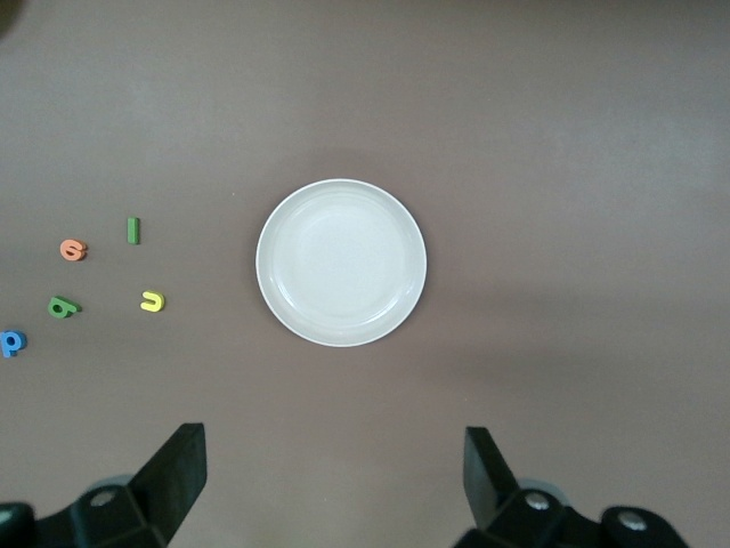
**distance from camera to the spot at pixel 509,145? Tell me briefly.**
I'd estimate 51.5 cm.

**The spot at pixel 236,468 is how far from the spot at pixel 410,56? Tell me briefly.**
The distance is about 56.3 cm.

**What distance separates the spot at pixel 383,314 from the spot at pixel 325,436? Tell me briefly.**
It comes to 18.6 cm.

**Could you check which is nearer to the camera, the spot at pixel 236,468 or the spot at pixel 76,151? Tell me briefly.**
Going with the spot at pixel 76,151.

**From where this photo was taken, how far away is the spot at pixel 278,104? Tell me briefly.**
The camera is 50.4 cm from the spot at pixel 278,104.

